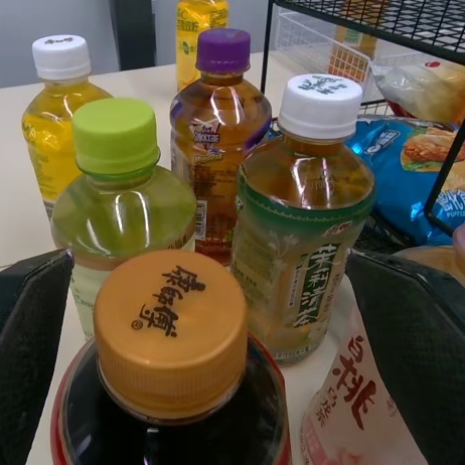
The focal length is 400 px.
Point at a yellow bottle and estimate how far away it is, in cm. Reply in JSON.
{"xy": [202, 9], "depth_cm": 44.3}
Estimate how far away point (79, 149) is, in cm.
14.0
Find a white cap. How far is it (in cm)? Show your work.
Location: (321, 103)
Endpoints: (282, 98), (356, 114)
Size in the image = sqrt((356 - 282)^2 + (114 - 98)^2) = 76 px
Actual size: about 2.9 cm
Distance from the camera = focal length * actual size / size in the image = 400 * 2.9 / 76 = 15.3 cm
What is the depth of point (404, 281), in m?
0.077
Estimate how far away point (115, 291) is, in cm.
8.1
